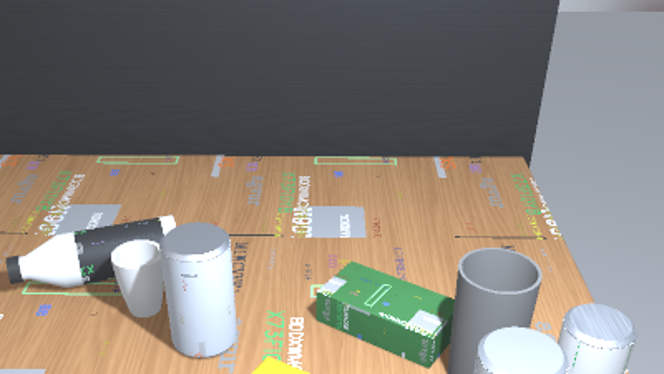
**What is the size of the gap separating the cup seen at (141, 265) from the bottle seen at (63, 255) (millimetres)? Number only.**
22

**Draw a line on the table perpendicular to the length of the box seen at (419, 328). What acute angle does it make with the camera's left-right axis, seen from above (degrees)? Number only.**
57

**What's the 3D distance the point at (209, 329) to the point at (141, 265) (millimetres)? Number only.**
133

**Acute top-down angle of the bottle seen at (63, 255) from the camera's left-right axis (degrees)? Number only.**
21

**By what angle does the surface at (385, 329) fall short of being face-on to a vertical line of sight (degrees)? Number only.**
89

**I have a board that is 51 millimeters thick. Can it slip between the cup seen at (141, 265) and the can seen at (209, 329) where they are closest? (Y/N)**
N

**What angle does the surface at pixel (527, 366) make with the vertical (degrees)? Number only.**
90

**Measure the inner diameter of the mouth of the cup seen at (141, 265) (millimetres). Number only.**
45

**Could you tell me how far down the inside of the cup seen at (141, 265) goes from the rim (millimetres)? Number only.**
65

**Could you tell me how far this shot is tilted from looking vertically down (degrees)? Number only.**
62

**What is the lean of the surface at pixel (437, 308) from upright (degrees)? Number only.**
90

